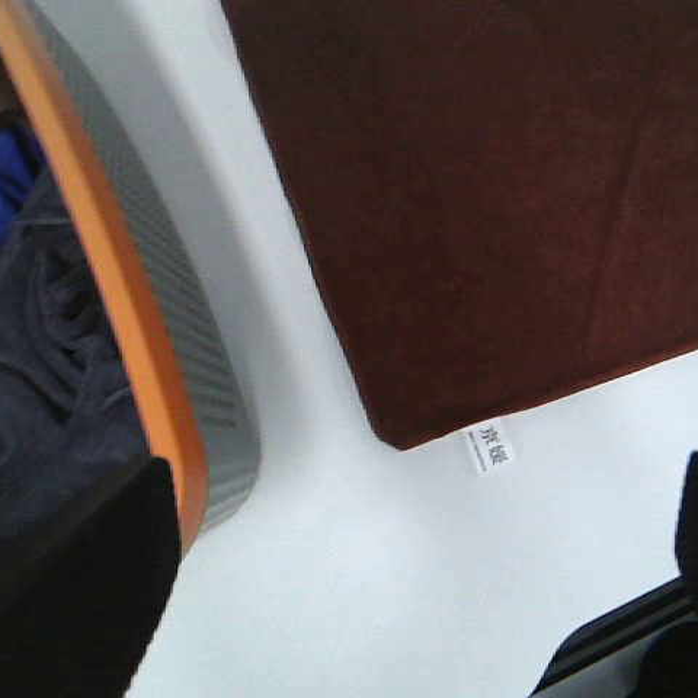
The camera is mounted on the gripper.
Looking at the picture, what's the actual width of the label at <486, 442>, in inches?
1.0 in
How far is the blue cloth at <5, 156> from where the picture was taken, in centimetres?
40.8 cm
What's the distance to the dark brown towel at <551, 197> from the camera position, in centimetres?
46.7 cm
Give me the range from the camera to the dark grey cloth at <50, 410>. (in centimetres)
36.7 cm
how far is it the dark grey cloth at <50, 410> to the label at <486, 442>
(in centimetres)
24.0 cm
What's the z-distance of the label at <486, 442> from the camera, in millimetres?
439 mm
